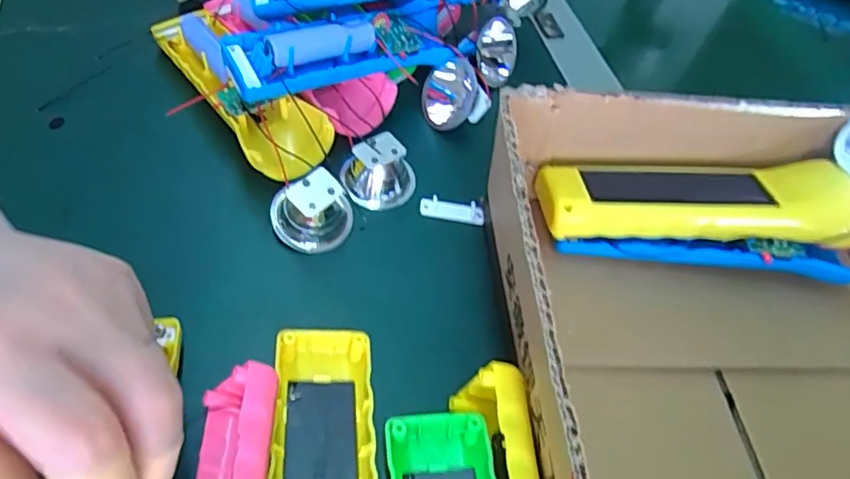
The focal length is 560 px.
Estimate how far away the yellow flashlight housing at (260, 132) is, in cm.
35.3
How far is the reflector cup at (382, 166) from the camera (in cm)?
32.5
